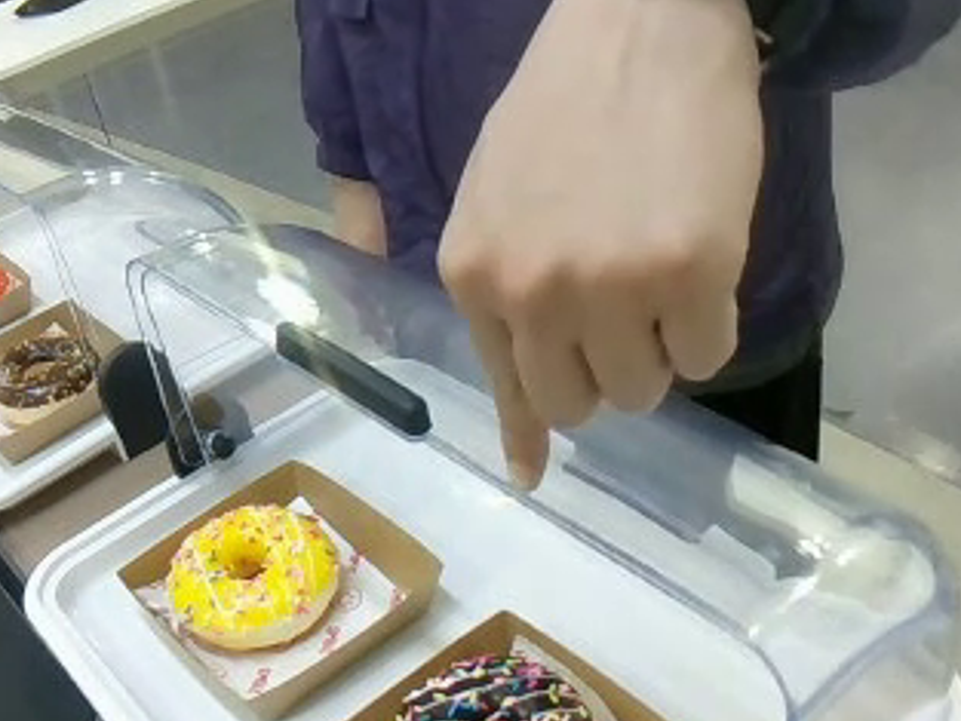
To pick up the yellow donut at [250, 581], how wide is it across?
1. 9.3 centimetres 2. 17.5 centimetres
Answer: 1. 9.3 centimetres
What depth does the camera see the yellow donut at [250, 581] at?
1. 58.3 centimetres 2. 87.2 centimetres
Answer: 1. 58.3 centimetres
